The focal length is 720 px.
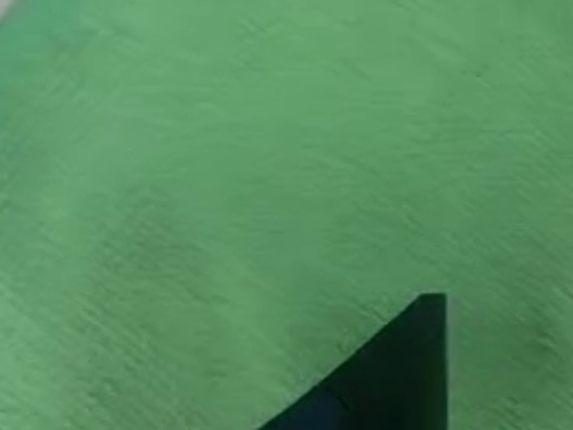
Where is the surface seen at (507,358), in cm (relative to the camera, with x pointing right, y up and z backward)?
(3.8, -2.5, -11.8)

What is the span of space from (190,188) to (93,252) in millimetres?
21

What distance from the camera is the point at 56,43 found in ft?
0.447

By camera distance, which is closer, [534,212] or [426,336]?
[426,336]

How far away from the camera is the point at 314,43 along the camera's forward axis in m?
0.126

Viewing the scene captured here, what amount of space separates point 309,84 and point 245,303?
40mm

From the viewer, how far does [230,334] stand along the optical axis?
0.132m

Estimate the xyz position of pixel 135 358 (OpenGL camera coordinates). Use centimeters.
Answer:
(-2.6, -2.5, -13.7)

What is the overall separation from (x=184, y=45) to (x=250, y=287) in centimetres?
4.4

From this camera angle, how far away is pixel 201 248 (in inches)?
5.22

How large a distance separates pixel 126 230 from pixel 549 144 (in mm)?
76

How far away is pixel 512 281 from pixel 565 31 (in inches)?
1.71

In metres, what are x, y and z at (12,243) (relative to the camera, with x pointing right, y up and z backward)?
(-0.047, -0.005, -0.141)

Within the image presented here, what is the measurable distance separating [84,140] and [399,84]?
57 mm

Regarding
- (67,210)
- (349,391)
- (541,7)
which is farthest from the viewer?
(67,210)

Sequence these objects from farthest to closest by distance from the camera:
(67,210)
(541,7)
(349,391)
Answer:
(67,210), (541,7), (349,391)

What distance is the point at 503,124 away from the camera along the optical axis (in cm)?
11.7

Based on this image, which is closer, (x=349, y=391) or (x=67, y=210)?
(x=349, y=391)

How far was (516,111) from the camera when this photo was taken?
11.8cm

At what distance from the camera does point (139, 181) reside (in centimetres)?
13.5

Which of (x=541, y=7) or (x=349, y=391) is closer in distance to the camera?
(x=349, y=391)

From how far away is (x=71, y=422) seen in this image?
0.457 feet

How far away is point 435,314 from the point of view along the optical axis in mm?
96
